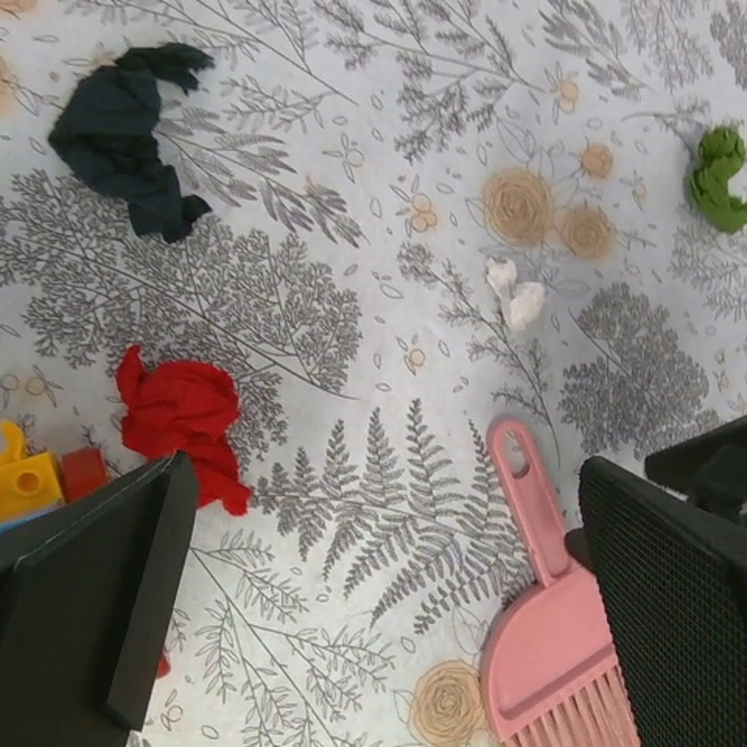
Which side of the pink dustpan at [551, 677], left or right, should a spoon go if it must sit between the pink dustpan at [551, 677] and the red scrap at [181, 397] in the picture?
left

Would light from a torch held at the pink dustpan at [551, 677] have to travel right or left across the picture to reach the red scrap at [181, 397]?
left

